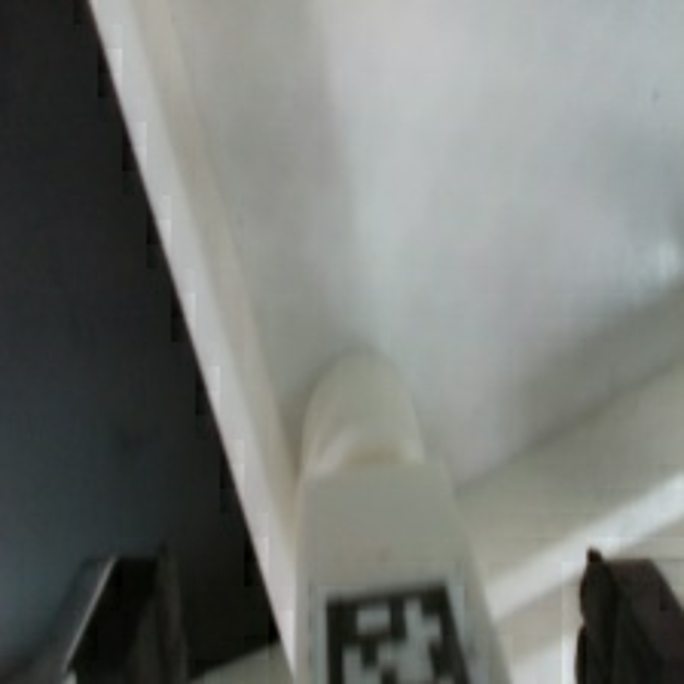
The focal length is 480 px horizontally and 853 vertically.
The actual distance between the spot at pixel (19, 169) and the spot at pixel (371, 32) is close to 8.8 cm.
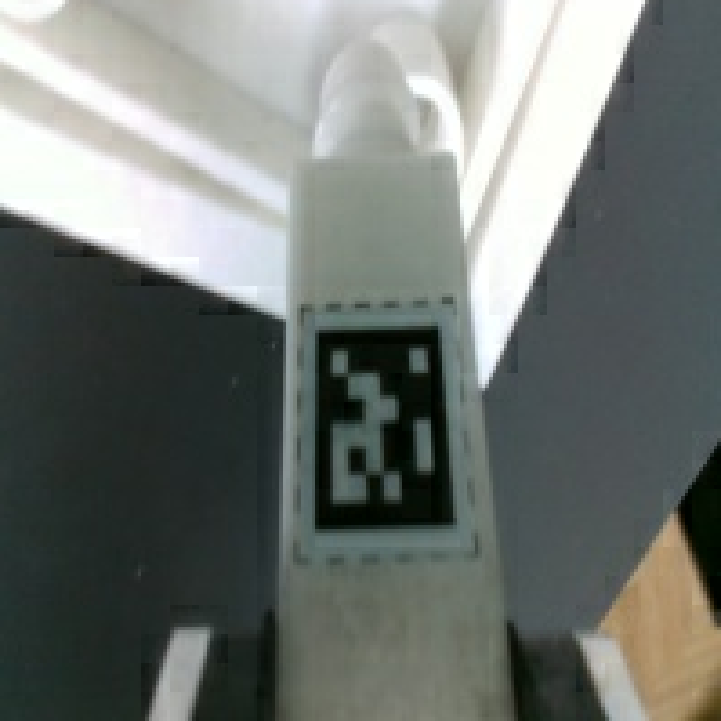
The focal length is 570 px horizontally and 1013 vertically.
The actual distance between the spot at pixel (103, 230) and the spot at pixel (211, 146) is close to 3.9 cm.
